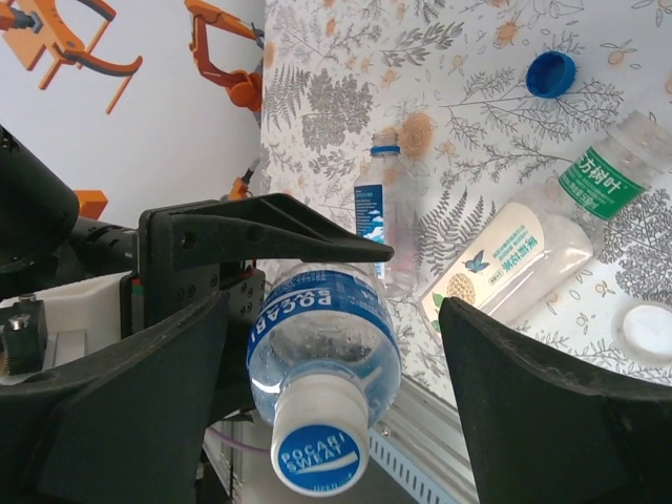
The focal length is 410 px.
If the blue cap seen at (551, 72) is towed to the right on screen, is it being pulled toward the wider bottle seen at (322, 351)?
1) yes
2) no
2
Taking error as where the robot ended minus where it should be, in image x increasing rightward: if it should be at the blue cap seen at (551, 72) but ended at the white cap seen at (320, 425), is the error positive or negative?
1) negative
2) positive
1
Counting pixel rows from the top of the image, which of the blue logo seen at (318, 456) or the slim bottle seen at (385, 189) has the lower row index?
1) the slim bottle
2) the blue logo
1
